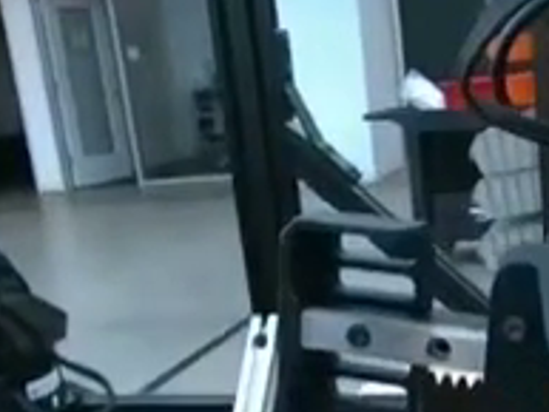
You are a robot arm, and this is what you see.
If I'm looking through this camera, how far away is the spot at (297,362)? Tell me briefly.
The spot at (297,362) sits 9 inches from the camera.

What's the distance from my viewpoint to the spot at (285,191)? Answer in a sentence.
The spot at (285,191) has a depth from the camera of 25 inches.

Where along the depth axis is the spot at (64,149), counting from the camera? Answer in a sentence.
From the viewpoint of this photo, the spot at (64,149) is 219 inches away.

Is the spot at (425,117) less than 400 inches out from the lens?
Yes

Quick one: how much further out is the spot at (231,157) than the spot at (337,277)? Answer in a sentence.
Compared with the spot at (337,277), the spot at (231,157) is farther from the lens by 16 inches.

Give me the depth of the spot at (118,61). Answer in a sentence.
The estimated depth of the spot at (118,61) from the camera is 216 inches.

